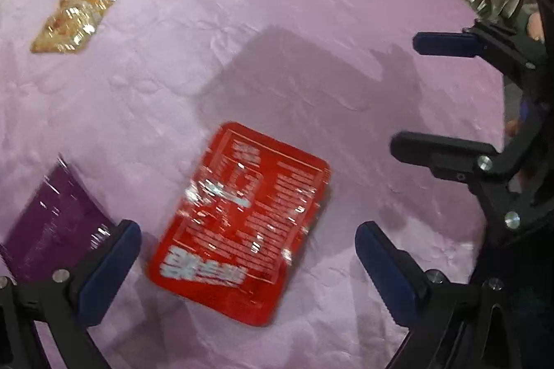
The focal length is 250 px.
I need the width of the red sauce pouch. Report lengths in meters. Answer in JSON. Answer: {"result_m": 0.063}
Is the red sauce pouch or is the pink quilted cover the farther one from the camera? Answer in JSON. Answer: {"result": "pink quilted cover"}
